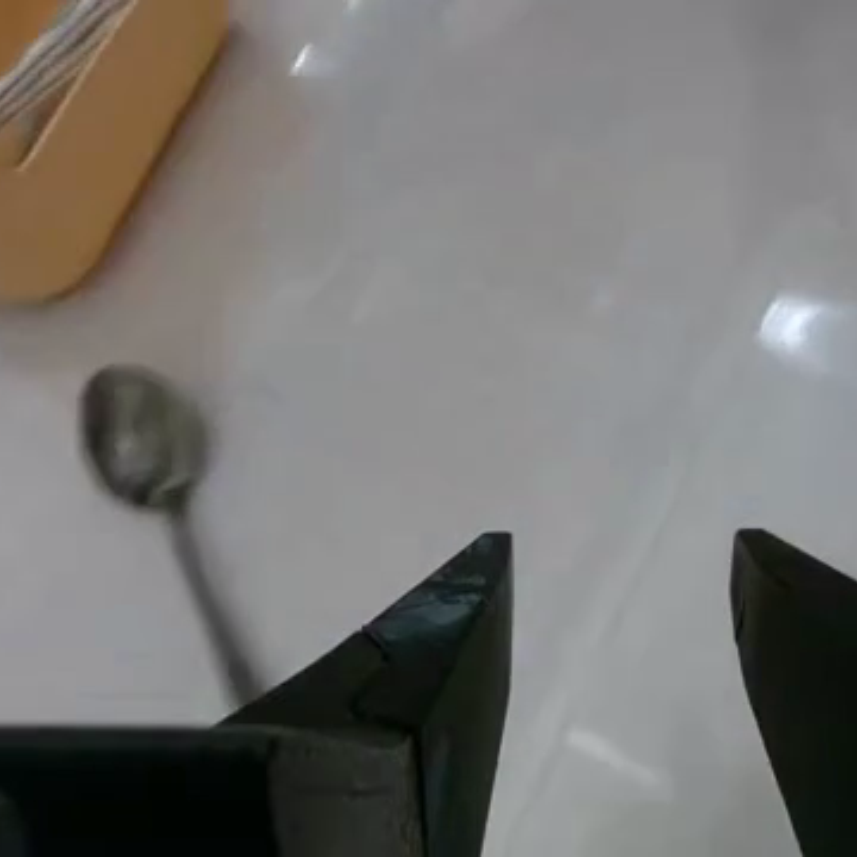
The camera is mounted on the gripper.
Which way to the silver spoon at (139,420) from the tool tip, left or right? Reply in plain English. The side of the gripper that the silver spoon at (139,420) is on is the left.
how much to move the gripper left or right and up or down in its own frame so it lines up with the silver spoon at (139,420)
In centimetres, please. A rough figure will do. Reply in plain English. To line the gripper up with the silver spoon at (139,420) in its own frame, it should move 15 cm left and 3 cm down.
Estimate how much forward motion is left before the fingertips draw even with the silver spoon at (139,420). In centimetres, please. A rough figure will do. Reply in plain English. The along-axis distance from the fingertips to the silver spoon at (139,420) works out to 15 cm.
